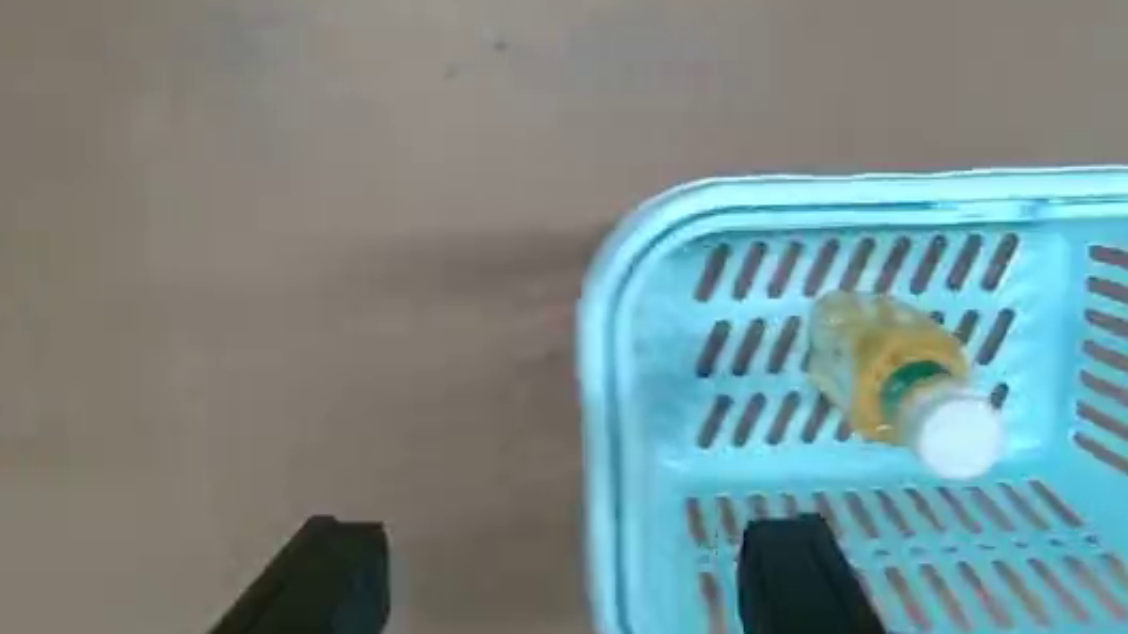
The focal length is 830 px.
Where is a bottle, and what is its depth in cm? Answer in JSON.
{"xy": [894, 370], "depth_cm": 39.7}
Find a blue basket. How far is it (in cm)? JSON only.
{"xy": [1120, 553], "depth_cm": 43.3}
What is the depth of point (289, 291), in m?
0.490
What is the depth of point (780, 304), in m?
0.501
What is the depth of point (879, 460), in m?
0.522
